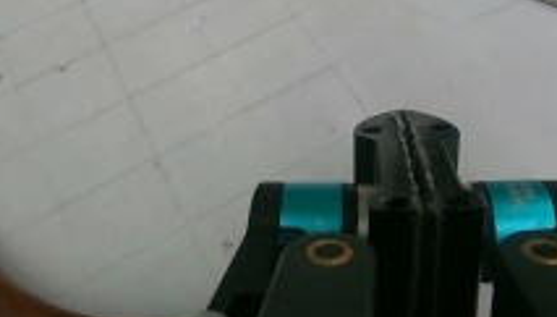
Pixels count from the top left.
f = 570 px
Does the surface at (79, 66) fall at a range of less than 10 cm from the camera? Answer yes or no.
No.

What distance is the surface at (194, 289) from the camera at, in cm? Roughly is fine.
12 cm.

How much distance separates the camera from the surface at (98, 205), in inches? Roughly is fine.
5 in.

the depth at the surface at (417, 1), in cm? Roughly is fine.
15 cm.

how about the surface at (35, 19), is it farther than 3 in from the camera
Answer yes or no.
Yes.

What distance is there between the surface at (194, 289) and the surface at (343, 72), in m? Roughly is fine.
0.06 m.

